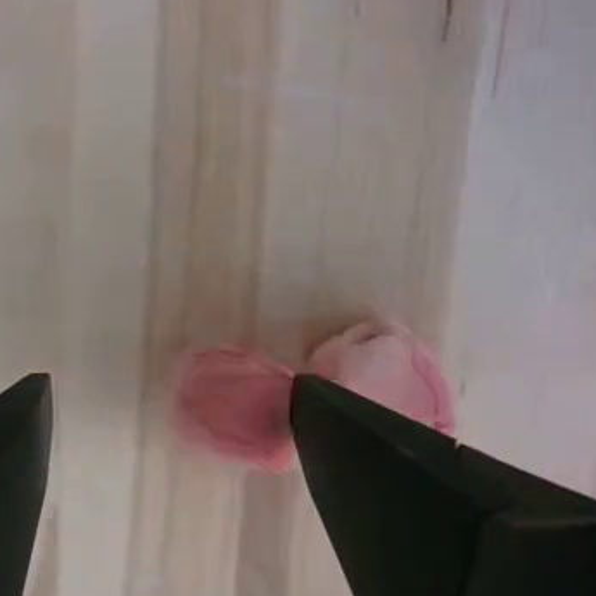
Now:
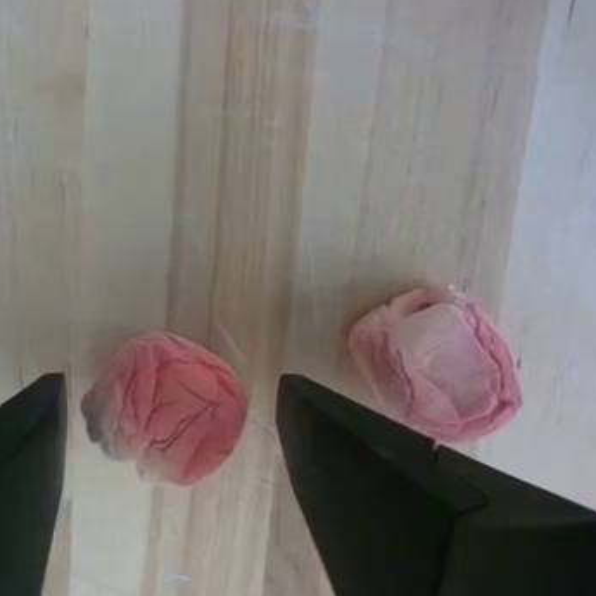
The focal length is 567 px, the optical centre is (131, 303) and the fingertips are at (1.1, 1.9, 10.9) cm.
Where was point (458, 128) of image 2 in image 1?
[401, 180]
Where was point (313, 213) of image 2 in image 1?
[274, 253]
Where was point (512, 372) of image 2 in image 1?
[447, 398]
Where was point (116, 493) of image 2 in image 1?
[101, 503]
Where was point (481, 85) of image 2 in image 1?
[420, 141]
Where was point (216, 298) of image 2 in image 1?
[188, 320]
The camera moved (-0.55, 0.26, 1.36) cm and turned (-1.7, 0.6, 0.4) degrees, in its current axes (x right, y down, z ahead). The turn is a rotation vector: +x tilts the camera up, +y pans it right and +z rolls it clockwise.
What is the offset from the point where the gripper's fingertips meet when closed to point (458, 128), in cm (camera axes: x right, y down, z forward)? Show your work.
Same point in image 1: (401, 180)
Lens distortion: small
Without the rotation = (401, 180) rotated by (1.7, -0.6, -0.4) degrees = (395, 161)
Parallax in x = 395 − 458 = -63 px
Pixels from centre = 395 − 131 = 264 px
Depth = (focal length × move right − pixels from centre × move ahead) / parallax = (567 × (-0.55) − 264 × 1.36) / (-63) = (-311.85 − 359.04) / (-63) = -670.89 / (-63) = 10.6 cm
Right of the camera = (x − centre x) × depth / focal length = (458 − 131) × 10.6 / 567 = 6.1 cm
Down from the camera = (y − centre y) × depth / focal length = (128 − 303) × 10.6 / 567 = -3.3 cm
From the fingertips = (right, down, depth) − fingertips = (6.1, -3.3, 10.6) − (1.1, 1.9, 10.9) = (5.0, -5.2, -0.3) cm
Would the fingertips close on that exact spot? no
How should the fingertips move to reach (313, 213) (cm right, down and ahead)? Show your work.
Same point in image 1: (274, 253)
Lens distortion: small
Without the rotation = (274, 253) rotated by (1.7, -0.6, -0.4) degrees = (268, 235)
Parallax in x = 268 − 313 = -45 px
Pixels from centre = 268 − 131 = 137 px
Depth = (focal length × move right − pixels from centre × move ahead) / parallax = (567 × (-0.55) − 137 × 1.36) / (-45) = (-311.85 − 186.32) / (-45) = -498.17 / (-45) = 11.1 cm
Right of the camera = (x − centre x) × depth / focal length = (313 − 131) × 11.1 / 567 = 3.6 cm
Down from the camera = (y − centre y) × depth / focal length = (213 − 303) × 11.1 / 567 = -1.8 cm
From the fingertips = (right, down, depth) − fingertips = (3.6, -1.8, 11.1) − (1.1, 1.9, 10.9) = (2.5, -3.7, 0.2) cm
Would the fingertips close on that exact spot? no
